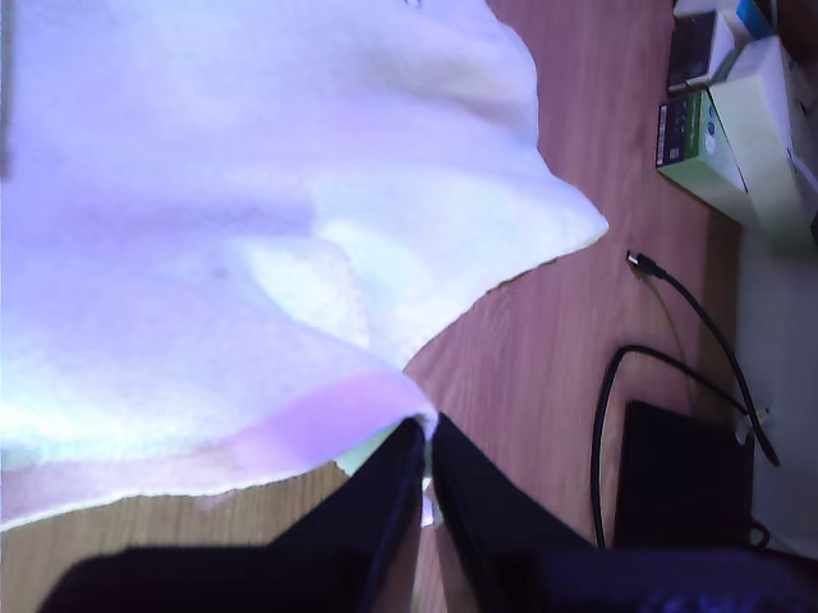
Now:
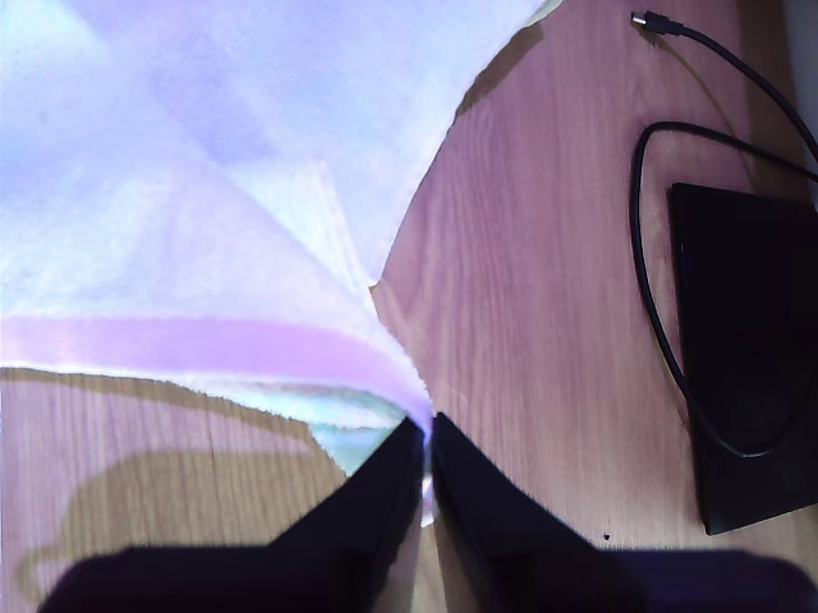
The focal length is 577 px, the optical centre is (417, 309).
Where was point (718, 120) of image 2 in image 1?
[675, 349]
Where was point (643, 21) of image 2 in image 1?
[636, 260]
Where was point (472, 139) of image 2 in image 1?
[490, 340]
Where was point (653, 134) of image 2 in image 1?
[625, 355]
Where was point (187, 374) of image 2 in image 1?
hidden
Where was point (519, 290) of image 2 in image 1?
hidden
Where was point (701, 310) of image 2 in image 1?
[634, 515]
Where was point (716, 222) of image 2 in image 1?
[659, 439]
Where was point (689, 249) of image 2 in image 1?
[634, 459]
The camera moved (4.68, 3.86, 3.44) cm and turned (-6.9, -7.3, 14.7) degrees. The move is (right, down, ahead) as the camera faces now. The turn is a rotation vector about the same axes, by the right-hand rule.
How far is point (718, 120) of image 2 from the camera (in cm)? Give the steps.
In image 1: (675, 349)
Lens distortion: small
Without the rotation = (675, 349) rotated by (6.9, 7.3, -14.7) degrees = (763, 199)
Parallax in y = 199 - 120 = 79 px
Pixels from centre = 199 - 309 = -110 px
Depth = (focal length × move down - pixels from centre × move ahead) / parallax = (577 × 3.86 - (-110) × 3.44) / 79 = (2227.22 - (-378.4)) / 79 = 2605.62 / 79 = 33.0 cm
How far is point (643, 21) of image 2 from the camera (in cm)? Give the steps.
In image 1: (636, 260)
Lens distortion: small
Without the rotation = (636, 260) rotated by (6.9, 7.3, -14.7) degrees = (700, 116)
Parallax in y = 116 - 21 = 95 px
Pixels from centre = 116 - 309 = -193 px
Depth = (focal length × move down - pixels from centre × move ahead) / parallax = (577 × 3.86 - (-193) × 3.44) / 95 = (2227.22 - (-663.92)) / 95 = 2891.14 / 95 = 30.4 cm
